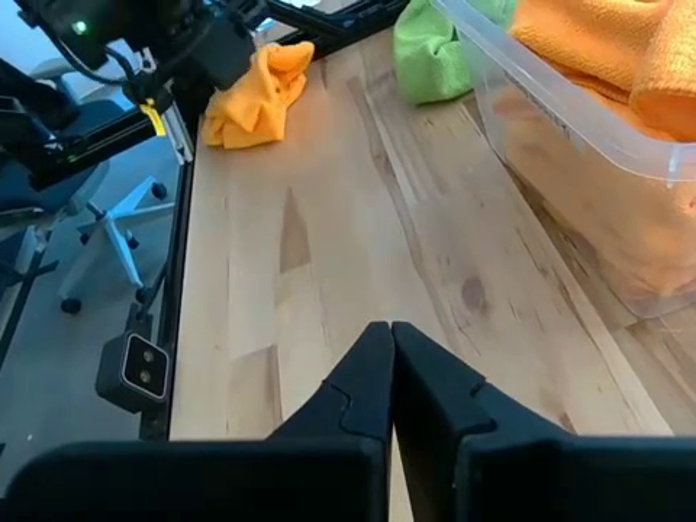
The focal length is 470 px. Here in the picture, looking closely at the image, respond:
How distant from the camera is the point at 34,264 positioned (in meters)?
2.250

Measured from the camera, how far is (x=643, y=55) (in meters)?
0.200

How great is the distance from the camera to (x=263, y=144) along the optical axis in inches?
22.03

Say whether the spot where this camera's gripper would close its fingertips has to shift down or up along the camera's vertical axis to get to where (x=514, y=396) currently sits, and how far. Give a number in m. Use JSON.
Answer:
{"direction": "down", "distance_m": 0.063}

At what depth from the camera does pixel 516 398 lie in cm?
28.2

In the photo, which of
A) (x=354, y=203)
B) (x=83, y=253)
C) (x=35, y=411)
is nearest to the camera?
(x=354, y=203)

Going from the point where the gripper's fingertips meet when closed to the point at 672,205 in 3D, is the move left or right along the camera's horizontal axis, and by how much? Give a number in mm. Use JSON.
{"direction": "right", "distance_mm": 126}

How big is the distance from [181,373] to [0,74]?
179.1 centimetres

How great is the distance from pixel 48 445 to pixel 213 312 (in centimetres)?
148.7

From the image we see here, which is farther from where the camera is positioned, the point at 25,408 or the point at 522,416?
the point at 25,408

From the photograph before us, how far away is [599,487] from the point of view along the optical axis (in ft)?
0.115

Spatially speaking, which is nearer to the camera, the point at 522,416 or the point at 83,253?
the point at 522,416

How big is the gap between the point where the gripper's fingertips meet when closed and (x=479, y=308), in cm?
23.3

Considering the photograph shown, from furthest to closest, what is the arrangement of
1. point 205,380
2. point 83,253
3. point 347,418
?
point 83,253 → point 205,380 → point 347,418

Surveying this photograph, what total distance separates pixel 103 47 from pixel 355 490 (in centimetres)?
49.8

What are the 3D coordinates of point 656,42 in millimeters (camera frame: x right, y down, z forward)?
(126, -89, 189)

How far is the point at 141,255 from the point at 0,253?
2.635 feet

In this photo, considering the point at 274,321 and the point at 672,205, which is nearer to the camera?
the point at 672,205

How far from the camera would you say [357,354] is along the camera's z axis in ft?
0.280

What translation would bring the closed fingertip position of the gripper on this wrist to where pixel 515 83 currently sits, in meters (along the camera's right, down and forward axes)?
(0.076, -0.111, 0.134)

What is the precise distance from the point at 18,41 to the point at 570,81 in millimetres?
2304

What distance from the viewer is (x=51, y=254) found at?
221.4cm

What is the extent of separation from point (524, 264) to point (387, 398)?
0.960 ft

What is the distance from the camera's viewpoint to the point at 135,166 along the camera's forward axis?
219.9 centimetres

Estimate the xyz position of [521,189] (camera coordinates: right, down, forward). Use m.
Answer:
(0.140, -0.058, 0.379)

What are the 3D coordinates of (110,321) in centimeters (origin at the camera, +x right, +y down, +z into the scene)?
(-89.9, 22.8, 178.3)

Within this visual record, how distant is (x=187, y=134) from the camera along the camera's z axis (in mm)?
623
